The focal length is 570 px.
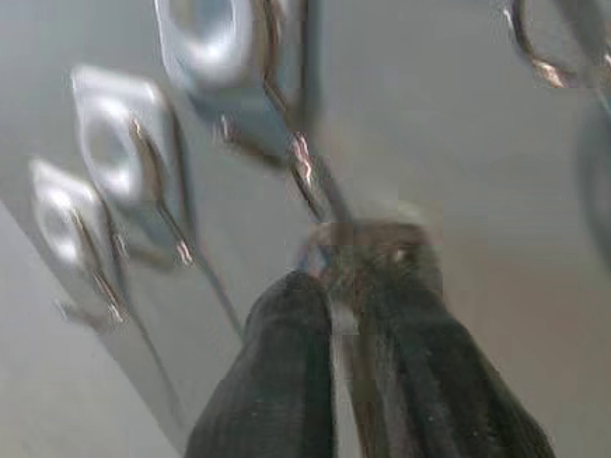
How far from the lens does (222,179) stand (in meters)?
0.15

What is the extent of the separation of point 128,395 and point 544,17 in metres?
0.24

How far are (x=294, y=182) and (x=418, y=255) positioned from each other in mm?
33

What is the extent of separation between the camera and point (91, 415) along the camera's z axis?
1.044 ft

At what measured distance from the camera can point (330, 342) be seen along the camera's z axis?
7.5 centimetres

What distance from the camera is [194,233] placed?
170 millimetres

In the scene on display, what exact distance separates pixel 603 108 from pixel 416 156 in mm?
34

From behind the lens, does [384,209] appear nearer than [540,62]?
No

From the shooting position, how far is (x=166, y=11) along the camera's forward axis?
128 mm

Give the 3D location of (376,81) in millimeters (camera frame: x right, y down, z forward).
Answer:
(13, -28, 108)

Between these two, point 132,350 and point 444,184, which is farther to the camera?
point 132,350

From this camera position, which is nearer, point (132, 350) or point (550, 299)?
point (550, 299)

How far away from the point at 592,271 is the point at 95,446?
0.33 meters

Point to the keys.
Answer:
(372, 251)

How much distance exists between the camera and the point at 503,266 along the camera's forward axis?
10.7cm

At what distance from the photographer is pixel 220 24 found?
124mm

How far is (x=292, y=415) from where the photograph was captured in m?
0.06

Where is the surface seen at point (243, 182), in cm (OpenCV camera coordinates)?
(-1.6, -1.2, 14.4)
